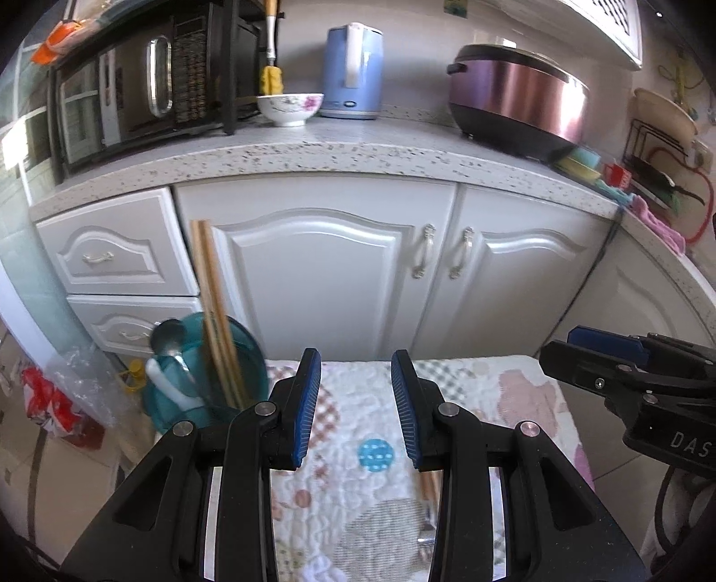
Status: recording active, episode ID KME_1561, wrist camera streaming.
is the holder located at (210, 381) nearer to camera compared to the surface at (372, 438)
(Y/N)
Answer: Y
Between the spot located at (428, 486) and the speckled counter located at (358, 148), what's closest to the camera?
Answer: The spot located at (428, 486)
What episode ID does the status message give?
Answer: KME_1561
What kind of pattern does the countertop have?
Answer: Speckled
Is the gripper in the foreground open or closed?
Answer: Open
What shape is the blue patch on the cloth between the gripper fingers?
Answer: Round
